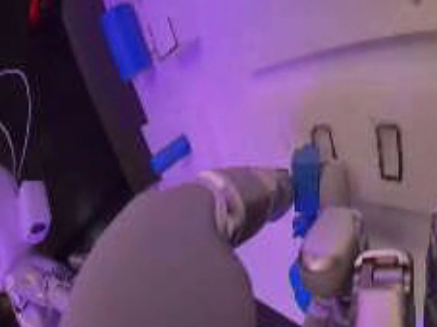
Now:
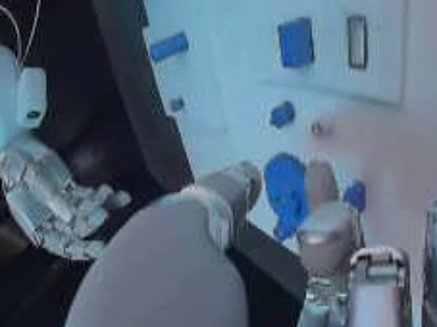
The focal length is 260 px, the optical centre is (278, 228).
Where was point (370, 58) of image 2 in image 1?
[406, 170]
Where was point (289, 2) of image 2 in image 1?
[303, 109]
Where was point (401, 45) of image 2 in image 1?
out of view
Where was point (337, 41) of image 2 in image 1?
[365, 152]
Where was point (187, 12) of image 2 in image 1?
[187, 117]
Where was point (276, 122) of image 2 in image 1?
[301, 236]
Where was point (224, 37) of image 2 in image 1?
[231, 144]
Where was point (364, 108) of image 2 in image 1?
[401, 219]
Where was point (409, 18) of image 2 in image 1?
out of view
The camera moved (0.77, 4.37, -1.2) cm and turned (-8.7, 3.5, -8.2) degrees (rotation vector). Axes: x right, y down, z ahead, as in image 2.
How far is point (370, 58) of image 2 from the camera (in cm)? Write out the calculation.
Match in image 1: (406, 170)
Lens distortion: too large to triangulate
Estimated depth ≈ 12.5 cm
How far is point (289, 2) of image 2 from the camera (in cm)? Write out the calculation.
Match in image 1: (303, 109)
Lens distortion: too large to triangulate
Estimated depth ≈ 14.2 cm
